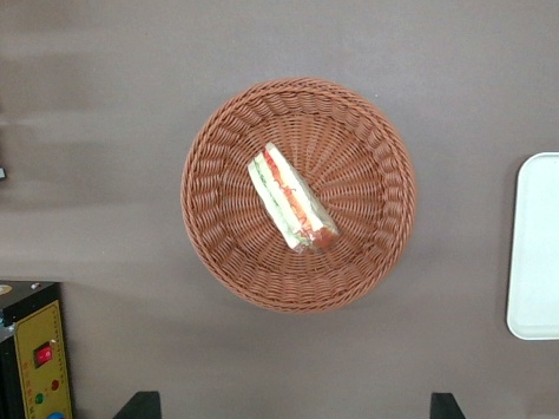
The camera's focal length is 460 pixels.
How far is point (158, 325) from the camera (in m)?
0.67
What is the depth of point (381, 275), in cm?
59.0
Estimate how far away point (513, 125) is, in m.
0.60
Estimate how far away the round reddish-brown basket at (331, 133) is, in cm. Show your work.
Physical span ~ 29.1 cm
Edge pixels: (298, 78), (298, 312)
Span in pixels = 312 - 78 = 234 px
Distance = focal length * physical span / span in pixels = 460 * 29.1 / 234 = 57.2 cm
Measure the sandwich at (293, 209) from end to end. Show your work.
Physical span ~ 14.1 cm
Edge pixels: (255, 157), (322, 248)
Span in pixels = sqrt((322 - 255)**2 + (248 - 157)**2) = 113 px
